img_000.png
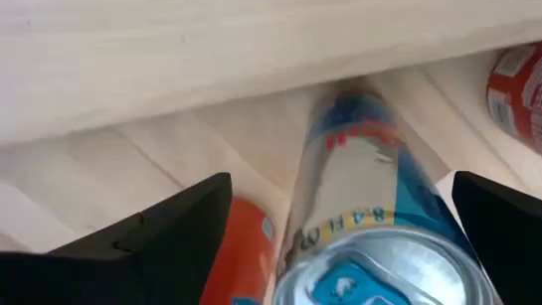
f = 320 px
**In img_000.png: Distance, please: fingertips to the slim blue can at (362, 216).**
approx. 3.2 cm

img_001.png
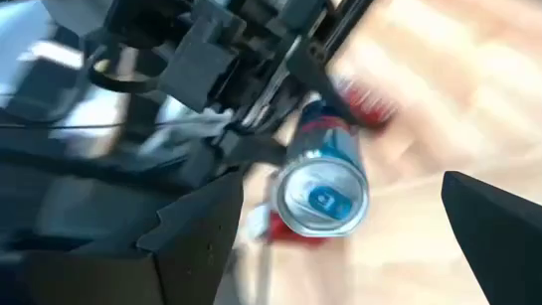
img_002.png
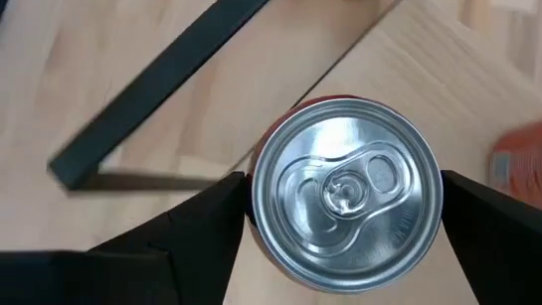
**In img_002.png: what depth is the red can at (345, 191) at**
approx. 9.0 cm

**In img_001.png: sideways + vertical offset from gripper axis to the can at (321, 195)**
left 0.7 cm and down 4.0 cm

